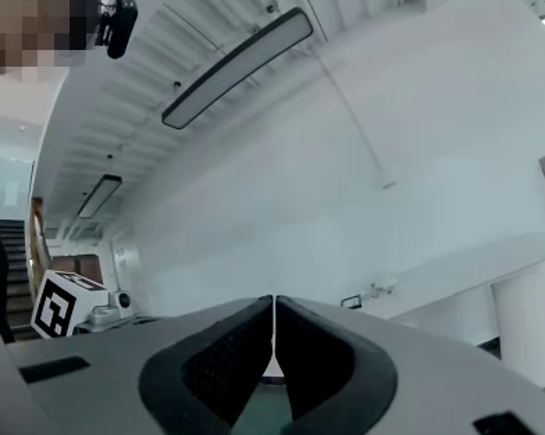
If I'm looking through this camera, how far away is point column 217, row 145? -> Approximately 75.5 inches.
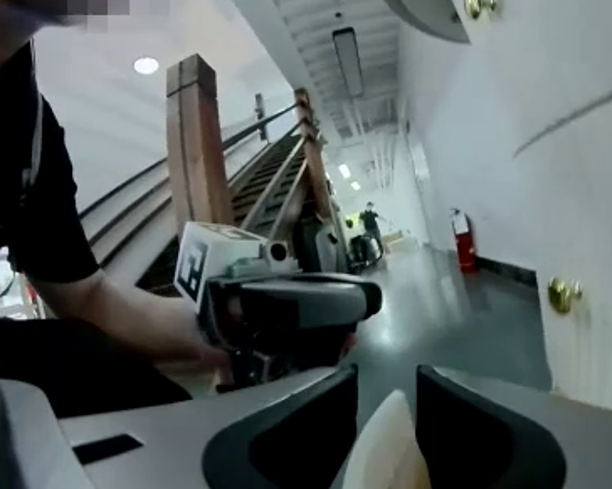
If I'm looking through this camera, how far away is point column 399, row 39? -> Approximately 90.3 inches.
